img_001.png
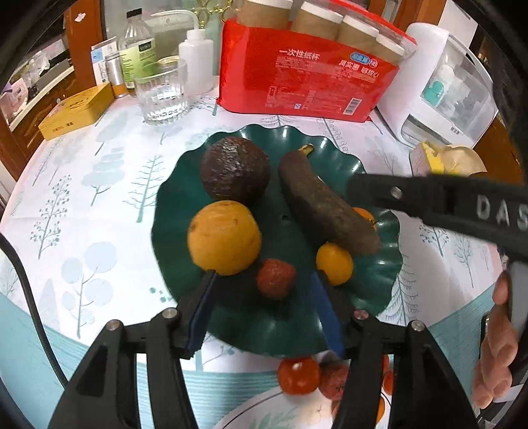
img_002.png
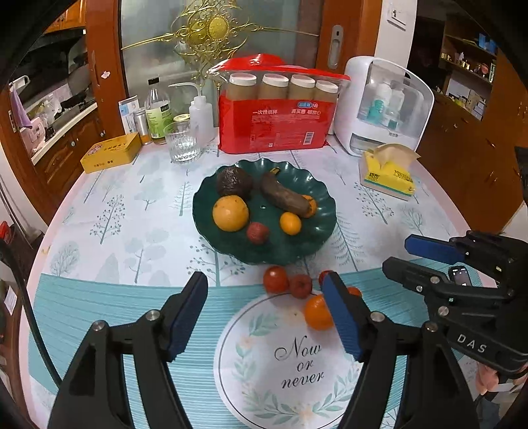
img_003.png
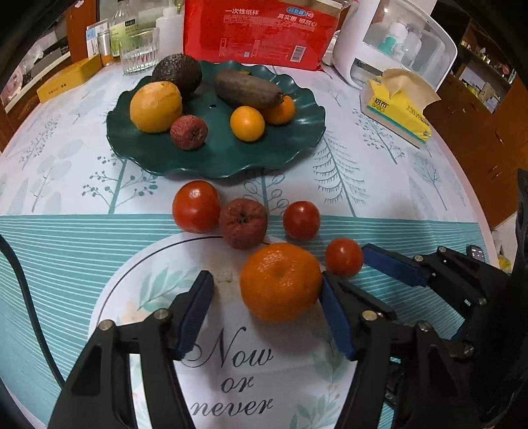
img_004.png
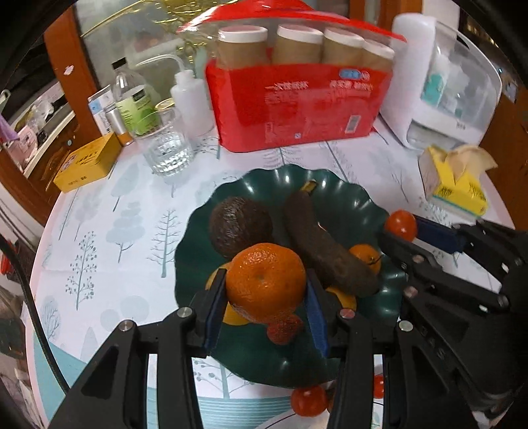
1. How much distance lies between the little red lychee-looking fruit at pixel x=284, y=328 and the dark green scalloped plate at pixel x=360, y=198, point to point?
~169 mm.
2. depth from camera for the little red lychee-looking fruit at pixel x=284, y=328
~148 mm.
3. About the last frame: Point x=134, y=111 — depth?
~282 mm.
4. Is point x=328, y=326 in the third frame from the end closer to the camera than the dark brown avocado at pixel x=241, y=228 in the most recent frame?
No.
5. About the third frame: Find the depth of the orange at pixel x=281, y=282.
~97 mm.
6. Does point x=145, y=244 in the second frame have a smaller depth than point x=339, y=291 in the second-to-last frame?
No.
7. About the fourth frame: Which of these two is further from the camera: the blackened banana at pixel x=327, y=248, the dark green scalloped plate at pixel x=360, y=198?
The dark green scalloped plate.
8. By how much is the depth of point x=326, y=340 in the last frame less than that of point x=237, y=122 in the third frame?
95 mm.
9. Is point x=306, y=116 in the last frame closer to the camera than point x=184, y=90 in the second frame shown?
Yes.
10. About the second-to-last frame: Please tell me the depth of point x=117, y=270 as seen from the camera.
~112 mm.
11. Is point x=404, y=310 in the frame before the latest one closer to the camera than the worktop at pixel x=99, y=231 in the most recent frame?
Yes.
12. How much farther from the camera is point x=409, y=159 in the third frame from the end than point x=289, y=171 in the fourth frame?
126 mm.
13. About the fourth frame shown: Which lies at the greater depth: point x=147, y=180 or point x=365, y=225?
Point x=147, y=180.
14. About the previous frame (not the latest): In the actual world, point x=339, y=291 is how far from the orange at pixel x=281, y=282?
~31 mm.
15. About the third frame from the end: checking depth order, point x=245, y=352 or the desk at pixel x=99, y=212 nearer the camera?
Point x=245, y=352.
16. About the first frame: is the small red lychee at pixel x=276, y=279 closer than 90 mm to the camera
No.
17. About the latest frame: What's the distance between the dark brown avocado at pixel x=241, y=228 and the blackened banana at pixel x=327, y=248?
~74 mm.
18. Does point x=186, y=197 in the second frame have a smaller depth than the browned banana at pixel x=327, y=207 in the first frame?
No.
